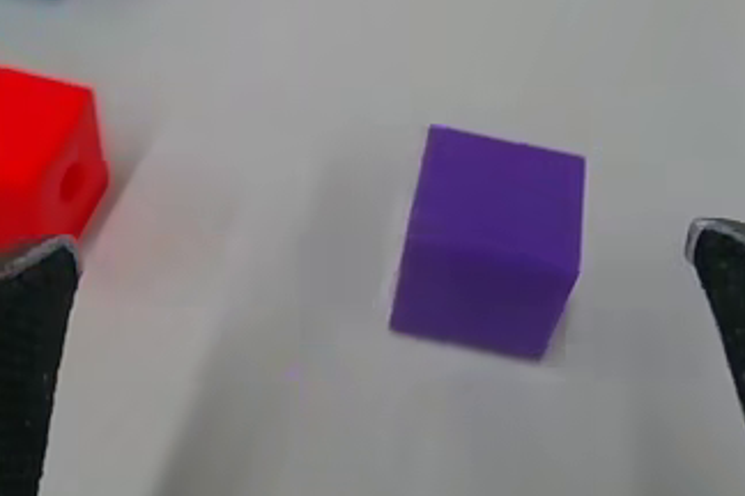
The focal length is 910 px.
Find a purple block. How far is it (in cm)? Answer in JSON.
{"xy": [488, 239], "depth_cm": 14.6}
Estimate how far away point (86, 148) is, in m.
0.17
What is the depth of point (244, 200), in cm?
18.7
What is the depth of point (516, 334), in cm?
15.6
